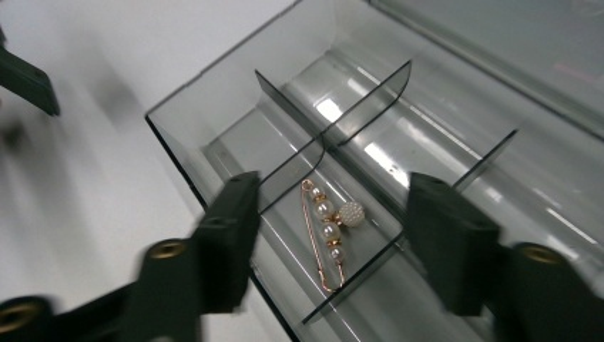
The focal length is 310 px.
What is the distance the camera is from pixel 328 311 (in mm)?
137

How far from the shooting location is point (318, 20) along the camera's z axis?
17.7 cm

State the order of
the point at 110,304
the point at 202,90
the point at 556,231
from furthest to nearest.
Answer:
1. the point at 202,90
2. the point at 556,231
3. the point at 110,304

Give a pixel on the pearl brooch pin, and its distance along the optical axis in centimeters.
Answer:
[328,231], 15.0 centimeters

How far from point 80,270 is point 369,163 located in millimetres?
176

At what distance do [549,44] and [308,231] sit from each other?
168mm

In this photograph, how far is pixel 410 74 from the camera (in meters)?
0.180

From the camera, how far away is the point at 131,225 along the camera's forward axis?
18.3cm

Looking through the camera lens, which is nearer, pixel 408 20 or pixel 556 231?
pixel 556 231

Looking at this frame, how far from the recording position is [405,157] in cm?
16.0

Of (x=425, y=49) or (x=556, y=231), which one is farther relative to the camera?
(x=425, y=49)

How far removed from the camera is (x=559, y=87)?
15.9 centimetres

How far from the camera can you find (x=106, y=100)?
0.773 feet

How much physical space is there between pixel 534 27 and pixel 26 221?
338mm

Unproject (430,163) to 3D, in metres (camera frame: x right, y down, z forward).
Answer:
(0.065, -0.004, 0.156)

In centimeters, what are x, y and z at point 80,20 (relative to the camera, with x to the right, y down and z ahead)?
(-21.0, -14.3, 29.3)

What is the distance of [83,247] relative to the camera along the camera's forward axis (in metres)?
0.184

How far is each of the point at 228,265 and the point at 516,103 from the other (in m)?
0.168
